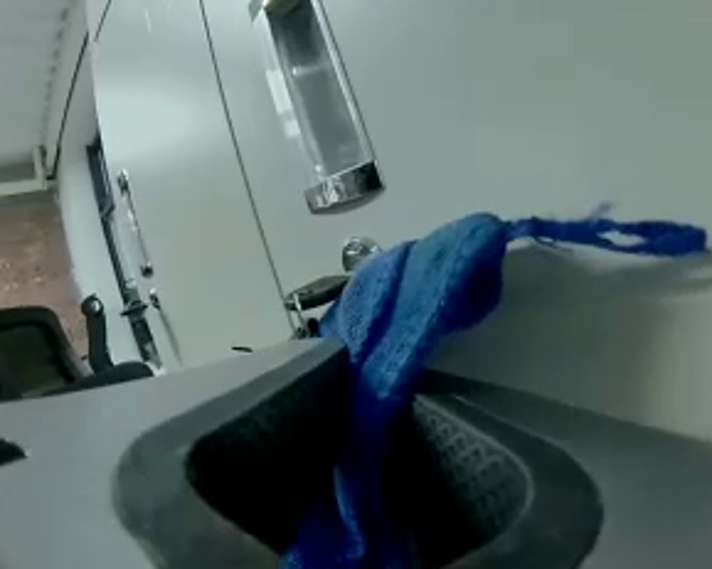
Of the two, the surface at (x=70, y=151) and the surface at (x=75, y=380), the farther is the surface at (x=70, y=151).
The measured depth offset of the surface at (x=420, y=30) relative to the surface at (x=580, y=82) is 22 millimeters.
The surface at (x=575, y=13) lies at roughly 70 millimeters from the camera.
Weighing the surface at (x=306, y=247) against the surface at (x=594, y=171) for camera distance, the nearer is the surface at (x=594, y=171).
